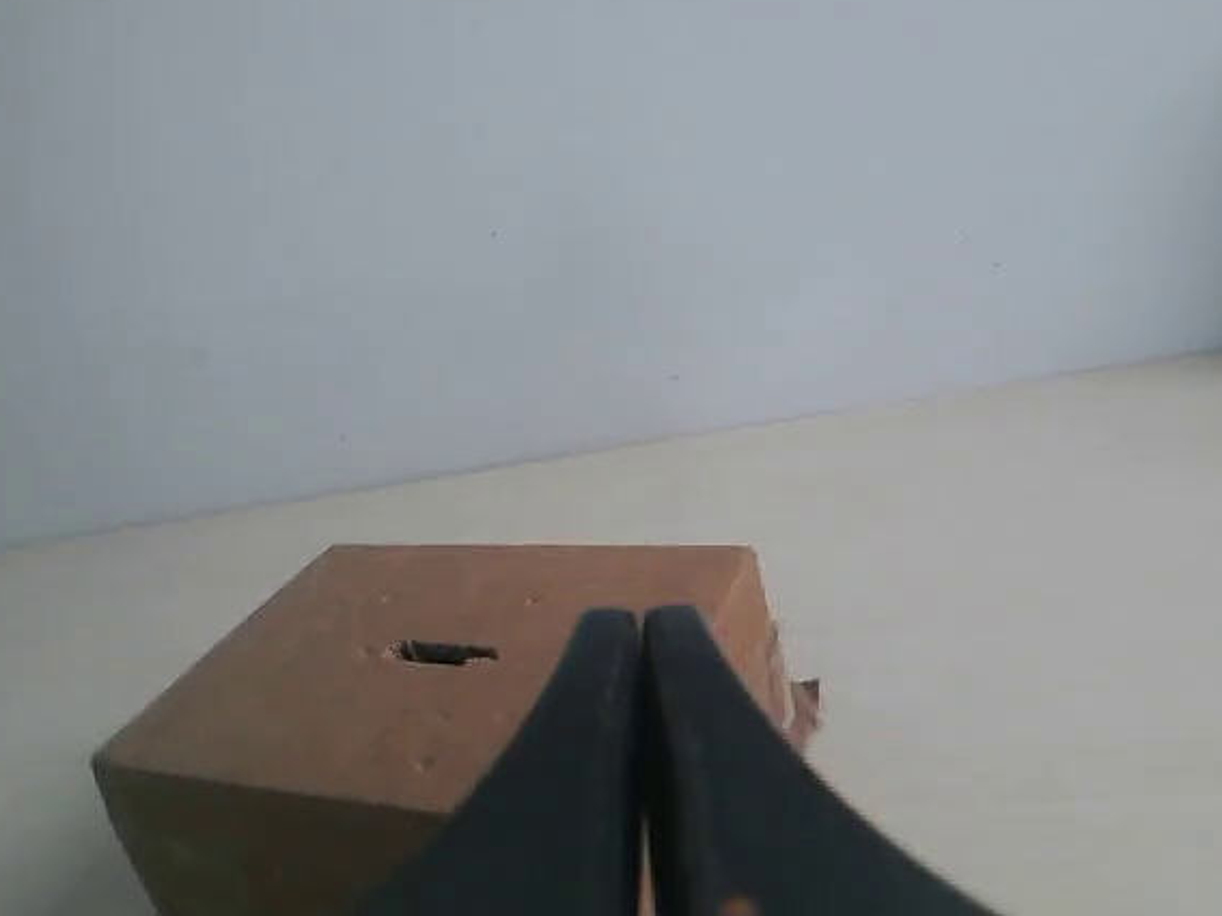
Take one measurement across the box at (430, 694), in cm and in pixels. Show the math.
Actual size ≈ 24.3 cm
Opposite edges: (119, 838), (745, 550)
Size in pixels = √((745 - 119)² + (838 - 550)²) = 689 px
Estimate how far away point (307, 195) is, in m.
0.682
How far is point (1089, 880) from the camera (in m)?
0.341
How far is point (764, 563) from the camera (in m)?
0.554
